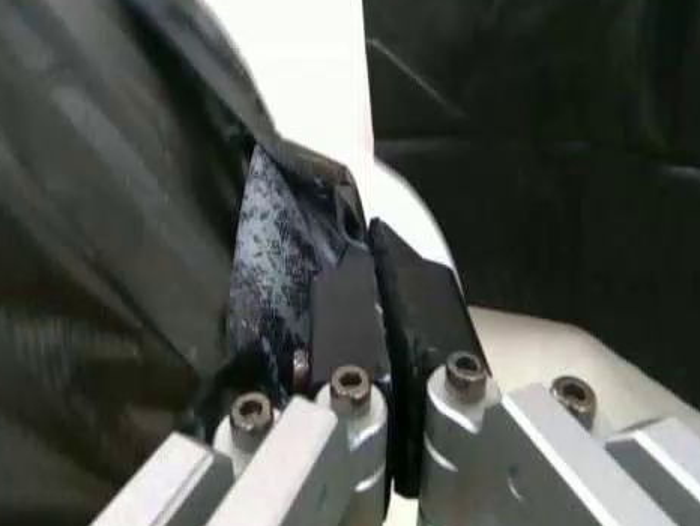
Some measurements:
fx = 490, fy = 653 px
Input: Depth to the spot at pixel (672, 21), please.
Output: 27.7 cm
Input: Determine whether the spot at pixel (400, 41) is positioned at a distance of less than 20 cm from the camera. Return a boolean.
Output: false
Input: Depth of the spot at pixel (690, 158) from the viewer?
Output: 29.0 cm
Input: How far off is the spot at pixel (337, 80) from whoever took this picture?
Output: 48.5 cm
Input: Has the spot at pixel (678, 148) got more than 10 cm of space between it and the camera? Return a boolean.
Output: true
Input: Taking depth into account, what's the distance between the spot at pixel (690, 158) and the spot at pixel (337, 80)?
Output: 30.0 cm
